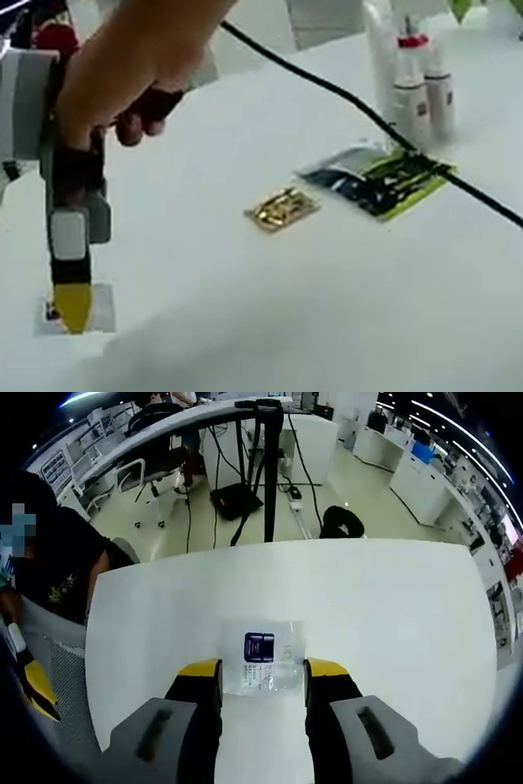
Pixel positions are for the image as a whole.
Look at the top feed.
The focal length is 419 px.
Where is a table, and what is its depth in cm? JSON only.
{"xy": [314, 316], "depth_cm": 29.6}
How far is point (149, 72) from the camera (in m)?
0.203
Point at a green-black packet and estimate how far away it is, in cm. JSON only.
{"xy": [377, 180], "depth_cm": 43.7}
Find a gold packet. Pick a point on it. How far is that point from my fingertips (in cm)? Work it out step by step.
Where the fingertips would meet: at (304, 382), depth ≈ 12.4 cm
Gold packet: at (284, 211), depth ≈ 43.2 cm
Ahead = object depth - fingertip depth = 43.2 - 12.4 = 30.8 cm
Right of the fingertips ≈ -2.6 cm
Down from the fingertips ≈ -6.1 cm
Total distance = √(ahead² + right² + down²) = √(30.8² + (-2.6)² + (-6.1)²) = 31.5 cm
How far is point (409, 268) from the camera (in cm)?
31.8
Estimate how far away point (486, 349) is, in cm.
23.6
